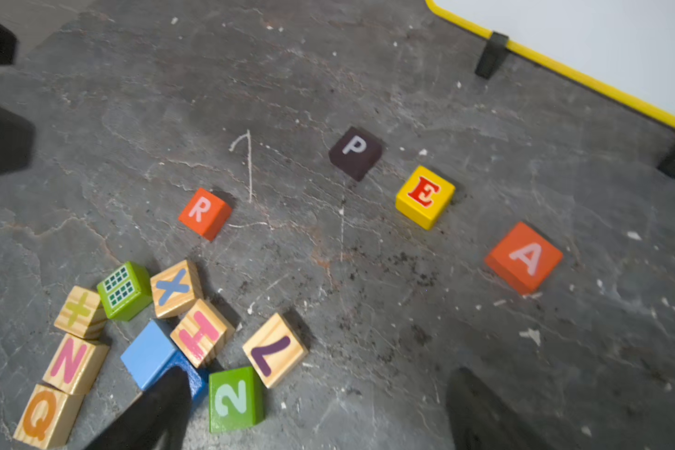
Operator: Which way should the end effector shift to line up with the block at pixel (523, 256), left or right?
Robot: For the block at pixel (523, 256), it's right.
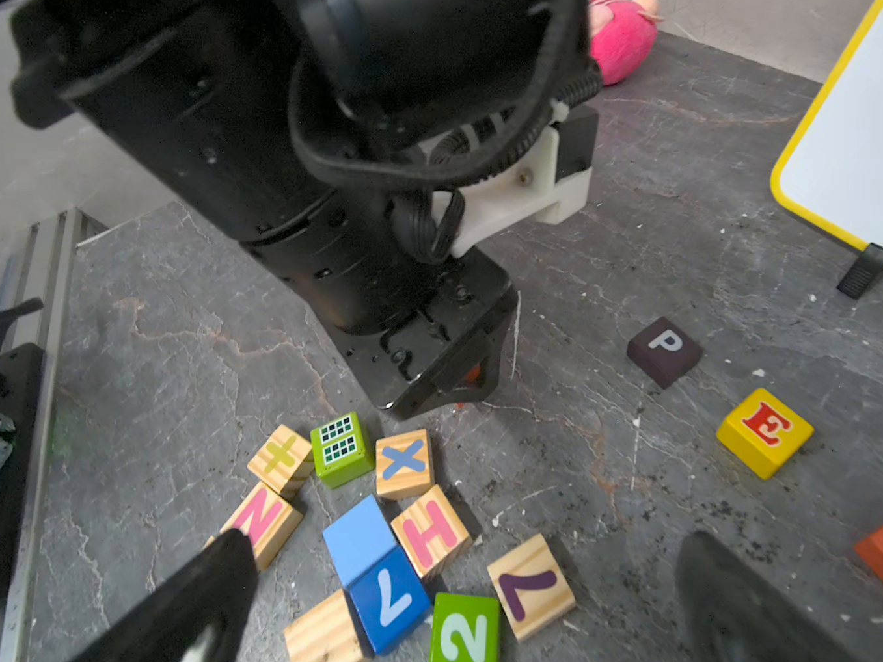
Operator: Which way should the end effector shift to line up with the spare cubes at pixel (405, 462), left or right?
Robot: For the spare cubes at pixel (405, 462), it's left.
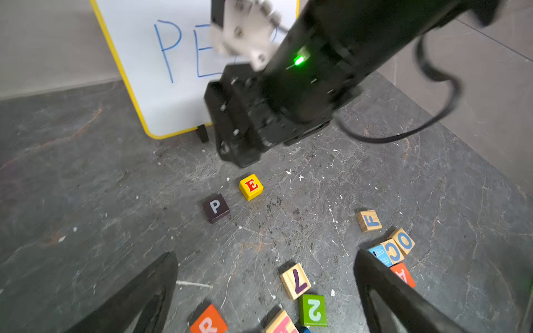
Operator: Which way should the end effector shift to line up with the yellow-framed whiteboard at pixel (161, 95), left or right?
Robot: For the yellow-framed whiteboard at pixel (161, 95), it's left.
